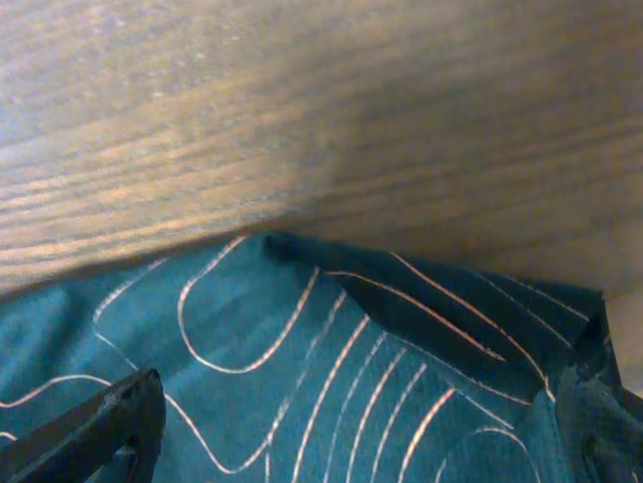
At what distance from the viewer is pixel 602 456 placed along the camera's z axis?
71 mm

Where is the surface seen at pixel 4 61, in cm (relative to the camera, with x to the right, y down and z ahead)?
(-12.3, -7.0, 18.2)

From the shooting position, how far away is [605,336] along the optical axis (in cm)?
12.2

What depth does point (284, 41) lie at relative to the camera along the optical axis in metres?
0.151

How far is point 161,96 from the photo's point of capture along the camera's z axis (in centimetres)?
16.3

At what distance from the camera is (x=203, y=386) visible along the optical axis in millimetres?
155

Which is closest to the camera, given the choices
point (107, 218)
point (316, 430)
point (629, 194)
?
point (629, 194)

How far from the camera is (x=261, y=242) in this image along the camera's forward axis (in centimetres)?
14.9

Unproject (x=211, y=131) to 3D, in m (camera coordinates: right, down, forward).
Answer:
(-0.038, -0.038, 0.158)

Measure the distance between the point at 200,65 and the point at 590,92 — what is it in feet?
0.419

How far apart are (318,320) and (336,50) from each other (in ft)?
0.291

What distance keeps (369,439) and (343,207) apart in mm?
74

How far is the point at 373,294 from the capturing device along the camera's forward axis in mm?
140

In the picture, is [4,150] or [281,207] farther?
[4,150]

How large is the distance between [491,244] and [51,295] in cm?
15.5

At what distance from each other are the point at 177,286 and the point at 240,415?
0.159ft

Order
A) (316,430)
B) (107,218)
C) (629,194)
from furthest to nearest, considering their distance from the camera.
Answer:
1. (107,218)
2. (316,430)
3. (629,194)

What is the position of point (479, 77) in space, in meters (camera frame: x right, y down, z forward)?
(0.049, -0.051, 0.134)

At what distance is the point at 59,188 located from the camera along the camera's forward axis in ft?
0.569

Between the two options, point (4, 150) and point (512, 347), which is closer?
point (512, 347)

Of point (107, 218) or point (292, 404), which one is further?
point (107, 218)

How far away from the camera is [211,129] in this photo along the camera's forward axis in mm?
158

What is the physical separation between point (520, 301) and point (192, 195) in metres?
0.113
